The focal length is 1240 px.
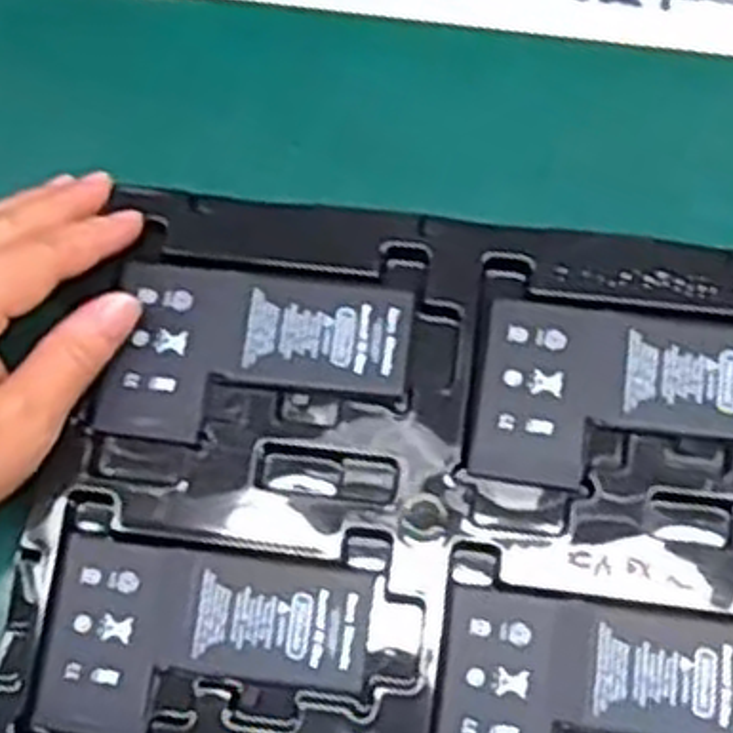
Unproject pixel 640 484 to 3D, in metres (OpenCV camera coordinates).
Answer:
(0.089, 0.039, 0.410)

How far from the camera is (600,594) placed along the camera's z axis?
400 millimetres

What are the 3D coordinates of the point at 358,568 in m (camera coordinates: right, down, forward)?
(-0.003, 0.066, 0.408)

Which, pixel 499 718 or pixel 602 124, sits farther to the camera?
pixel 602 124

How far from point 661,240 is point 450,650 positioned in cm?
15.6

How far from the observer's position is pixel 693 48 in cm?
47.6

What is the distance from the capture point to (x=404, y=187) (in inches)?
17.46

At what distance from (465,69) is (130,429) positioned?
18.5 cm

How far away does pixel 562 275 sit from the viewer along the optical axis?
42.6cm

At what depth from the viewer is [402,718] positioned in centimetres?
39.5

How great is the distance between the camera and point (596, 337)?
423 mm

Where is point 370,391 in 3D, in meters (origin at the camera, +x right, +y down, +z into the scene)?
(0.001, 0.008, 0.423)

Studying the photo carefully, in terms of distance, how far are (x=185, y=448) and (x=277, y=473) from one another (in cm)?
3.2

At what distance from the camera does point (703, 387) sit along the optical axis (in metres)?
0.42

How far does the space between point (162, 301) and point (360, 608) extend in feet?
0.41

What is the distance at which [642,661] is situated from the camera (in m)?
0.40

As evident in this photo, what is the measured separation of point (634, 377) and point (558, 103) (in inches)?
4.44

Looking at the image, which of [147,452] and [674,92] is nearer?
[147,452]

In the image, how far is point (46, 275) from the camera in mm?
404

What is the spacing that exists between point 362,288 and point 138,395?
8.6cm

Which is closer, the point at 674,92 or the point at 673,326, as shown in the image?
the point at 673,326
